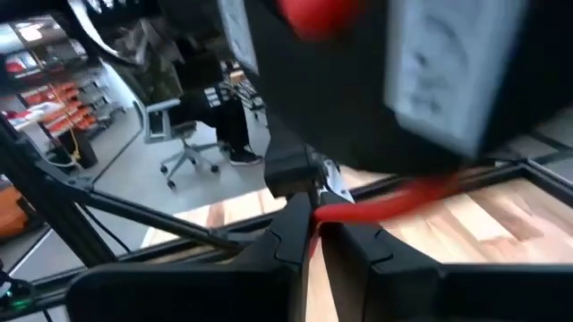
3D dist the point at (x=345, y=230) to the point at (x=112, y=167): 3.95 meters.
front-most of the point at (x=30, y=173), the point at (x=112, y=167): The point at (x=30, y=173).
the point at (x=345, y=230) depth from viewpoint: 0.08 meters.
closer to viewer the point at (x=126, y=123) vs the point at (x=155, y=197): The point at (x=155, y=197).
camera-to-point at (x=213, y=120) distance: 2.19 meters.
